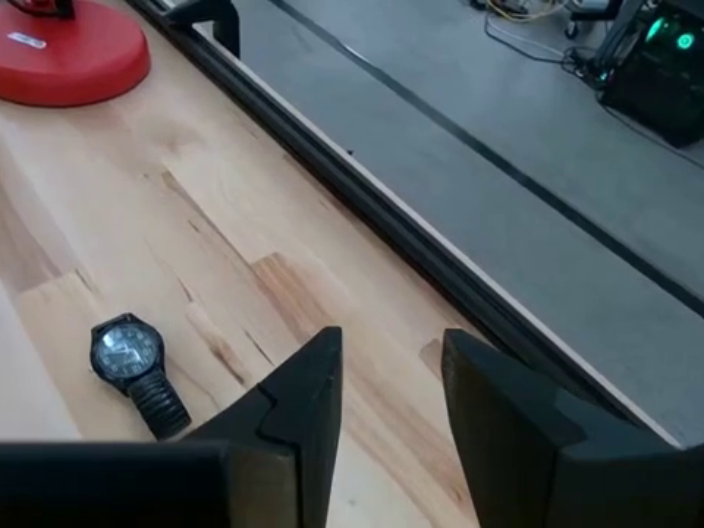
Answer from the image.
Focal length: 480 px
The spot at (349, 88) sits 2.1 m from the camera.
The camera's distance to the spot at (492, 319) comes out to 0.3 m.
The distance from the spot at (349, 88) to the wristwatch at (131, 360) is 2.1 m.
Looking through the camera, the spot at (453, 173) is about 1.9 m away.
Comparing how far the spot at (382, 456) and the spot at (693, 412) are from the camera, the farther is the spot at (693, 412).
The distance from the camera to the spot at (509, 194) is 1.8 m.
